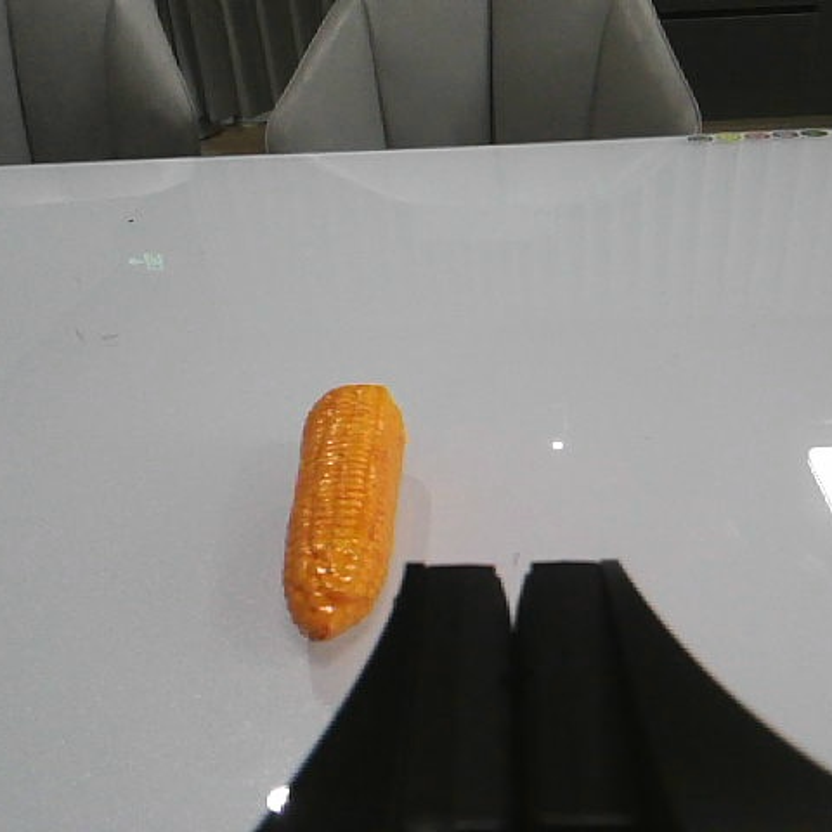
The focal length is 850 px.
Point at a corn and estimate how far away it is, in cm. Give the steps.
Location: (347, 503)
Opposite edges: (291, 506), (398, 518)
Size in the image = √((398 - 291)² + (518 - 506)²) = 108 px
Physical size ≈ 4.2 cm
Depth = focal length · physical size / size in the image = 850 · 4.2 / 108 = 33.1 cm
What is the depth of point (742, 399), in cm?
44.7
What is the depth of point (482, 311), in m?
0.544
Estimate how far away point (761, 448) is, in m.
0.410
